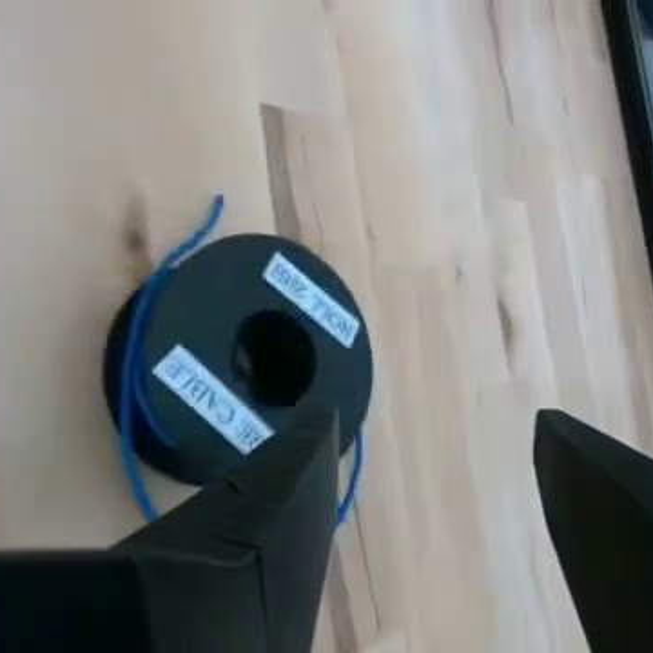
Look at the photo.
Do you know how far the fingertips are from the spool? I need it in centimetres. Reply in plain English.
Around 6.8 centimeters, I'd say.
